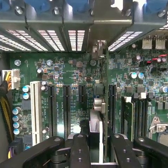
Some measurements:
Q1. Camera distance of the spot at pixel (153, 114)?
(1) 72.5 centimetres (2) 37.9 centimetres (3) 19.8 centimetres (4) 10.3 centimetres
A1. (3)

Q2. camera to the spot at pixel (86, 10) distance pls
(1) 11.5 centimetres (2) 17.0 centimetres (3) 7.7 centimetres
A2. (3)

Q3. How much farther from the camera is the spot at pixel (164, 125) than the spot at pixel (98, 36)?
(1) 2.7 centimetres (2) 1.5 centimetres (3) 8.7 centimetres (4) 4.8 centimetres
A3. (3)

